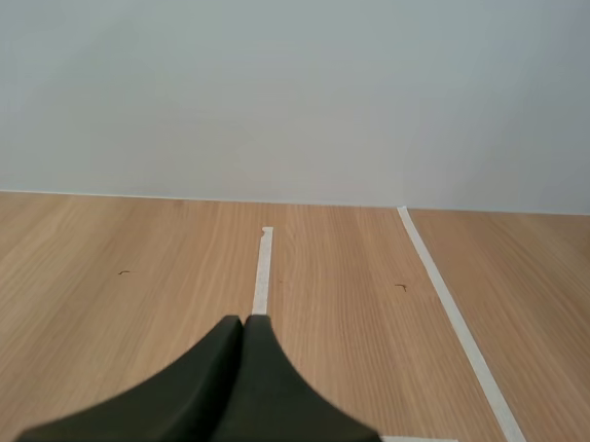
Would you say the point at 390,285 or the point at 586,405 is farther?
the point at 390,285

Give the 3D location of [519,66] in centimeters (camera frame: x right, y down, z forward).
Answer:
(23.5, -16.2, 41.6)

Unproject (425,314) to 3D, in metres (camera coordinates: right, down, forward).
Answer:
(0.111, 0.079, 0.338)

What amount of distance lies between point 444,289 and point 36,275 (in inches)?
14.59

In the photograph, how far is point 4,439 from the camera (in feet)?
0.742

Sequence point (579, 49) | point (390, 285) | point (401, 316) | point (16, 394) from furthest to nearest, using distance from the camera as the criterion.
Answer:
point (579, 49)
point (390, 285)
point (401, 316)
point (16, 394)

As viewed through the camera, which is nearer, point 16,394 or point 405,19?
point 16,394

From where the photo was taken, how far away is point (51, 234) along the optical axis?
41.0cm

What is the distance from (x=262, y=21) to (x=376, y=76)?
0.129m

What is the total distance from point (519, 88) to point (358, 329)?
31.8 cm

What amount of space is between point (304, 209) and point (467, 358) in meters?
0.251

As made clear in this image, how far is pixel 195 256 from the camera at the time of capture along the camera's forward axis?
15.41 inches

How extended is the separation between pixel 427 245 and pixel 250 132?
23.2 cm

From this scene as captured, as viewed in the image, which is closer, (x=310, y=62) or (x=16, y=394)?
(x=16, y=394)

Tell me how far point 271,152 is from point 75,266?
236 millimetres

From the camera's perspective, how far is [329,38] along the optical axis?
1.313 ft

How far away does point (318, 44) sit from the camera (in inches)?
15.87

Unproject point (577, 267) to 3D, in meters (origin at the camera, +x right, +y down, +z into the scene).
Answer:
(0.293, 0.049, 0.411)

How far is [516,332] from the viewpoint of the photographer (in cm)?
32.5

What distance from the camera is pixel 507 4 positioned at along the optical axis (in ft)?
1.267

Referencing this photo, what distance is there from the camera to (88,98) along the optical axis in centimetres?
42.9

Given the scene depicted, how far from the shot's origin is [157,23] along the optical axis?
391 millimetres

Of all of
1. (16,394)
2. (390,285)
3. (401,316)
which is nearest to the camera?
(16,394)
